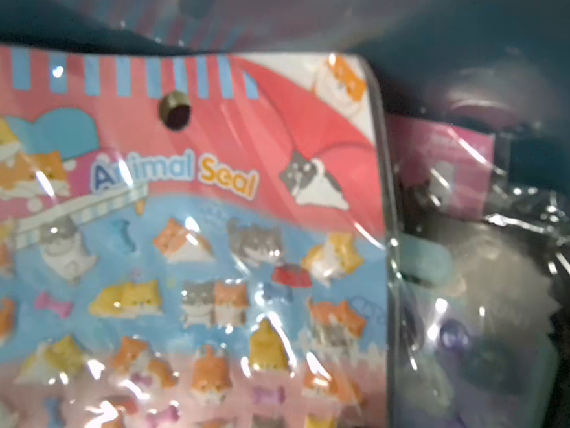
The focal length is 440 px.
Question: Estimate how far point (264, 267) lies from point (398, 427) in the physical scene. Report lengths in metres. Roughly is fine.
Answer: 0.04 metres

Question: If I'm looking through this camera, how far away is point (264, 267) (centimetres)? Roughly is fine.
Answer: 9 centimetres

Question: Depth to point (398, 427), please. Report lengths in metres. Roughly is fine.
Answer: 0.09 metres

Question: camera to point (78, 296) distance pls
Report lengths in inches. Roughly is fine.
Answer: 4 inches

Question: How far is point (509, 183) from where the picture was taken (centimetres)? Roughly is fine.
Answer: 8 centimetres

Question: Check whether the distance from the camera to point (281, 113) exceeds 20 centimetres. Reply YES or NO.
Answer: NO

